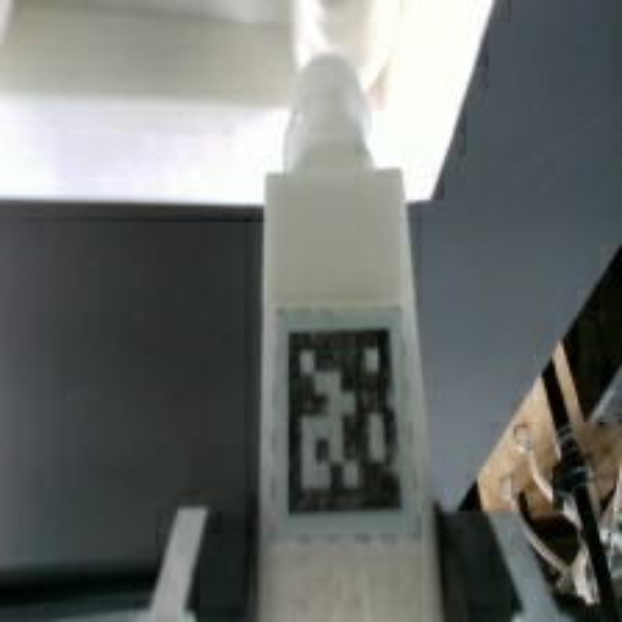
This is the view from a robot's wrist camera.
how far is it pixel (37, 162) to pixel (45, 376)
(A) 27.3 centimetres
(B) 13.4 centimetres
B

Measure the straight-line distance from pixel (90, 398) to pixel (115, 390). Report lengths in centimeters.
1.6 centimetres

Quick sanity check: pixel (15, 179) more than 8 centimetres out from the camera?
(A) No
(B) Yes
B

